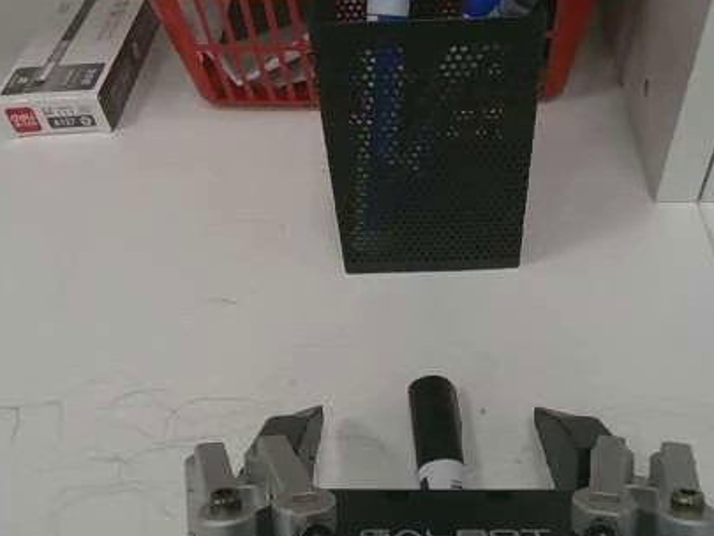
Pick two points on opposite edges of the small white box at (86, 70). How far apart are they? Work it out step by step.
Physical span ≈ 6.4 cm
Edge pixels: (34, 44), (131, 93)
Span in pixels = √((131 - 34)² + (93 - 44)²) = 109 px
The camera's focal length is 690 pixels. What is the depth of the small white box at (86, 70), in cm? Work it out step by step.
Distance = focal length × physical span / span in pixels = 690 × 6.4 / 109 = 40.5 cm
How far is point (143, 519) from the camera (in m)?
0.22
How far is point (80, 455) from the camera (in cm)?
23.7
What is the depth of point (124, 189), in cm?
33.4
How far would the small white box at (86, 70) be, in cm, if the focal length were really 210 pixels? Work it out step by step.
Distance = focal length × physical span / span in pixels = 210 × 6.4 / 109 = 12.3 cm
